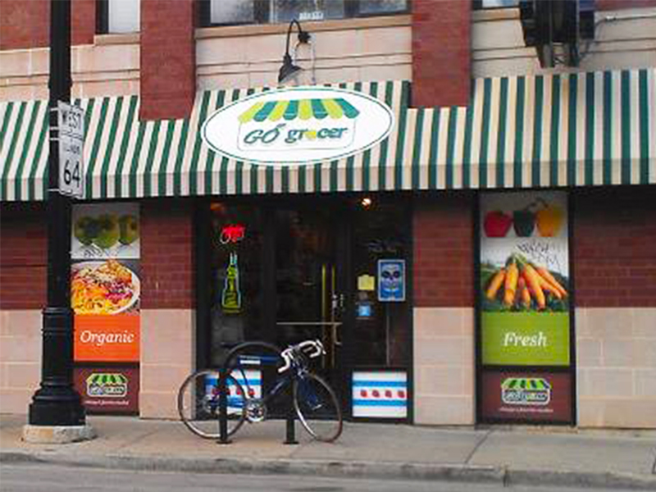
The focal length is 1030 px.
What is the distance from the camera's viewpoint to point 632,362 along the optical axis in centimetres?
1084

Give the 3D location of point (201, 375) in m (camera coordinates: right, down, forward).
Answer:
(-1.33, 1.36, 10.78)

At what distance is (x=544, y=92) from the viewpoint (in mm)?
11062

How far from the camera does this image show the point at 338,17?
12094 millimetres

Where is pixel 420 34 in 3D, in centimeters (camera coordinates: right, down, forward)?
(103, -237, 1145)

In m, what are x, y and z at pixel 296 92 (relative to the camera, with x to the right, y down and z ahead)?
(-0.36, -1.77, 11.78)

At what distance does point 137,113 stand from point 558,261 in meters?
5.18

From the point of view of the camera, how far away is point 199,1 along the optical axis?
40.4 feet

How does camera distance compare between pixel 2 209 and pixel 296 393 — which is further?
pixel 2 209

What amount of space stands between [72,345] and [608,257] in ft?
18.8

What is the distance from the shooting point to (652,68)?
35.6 ft

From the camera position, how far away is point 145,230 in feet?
39.8

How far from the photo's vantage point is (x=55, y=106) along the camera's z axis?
34.7 feet

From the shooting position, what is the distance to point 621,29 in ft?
36.3

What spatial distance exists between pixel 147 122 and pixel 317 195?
221cm

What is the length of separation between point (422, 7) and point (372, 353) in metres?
3.92

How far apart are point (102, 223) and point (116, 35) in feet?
7.51

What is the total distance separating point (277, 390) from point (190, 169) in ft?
8.72

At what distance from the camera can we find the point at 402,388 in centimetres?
1149
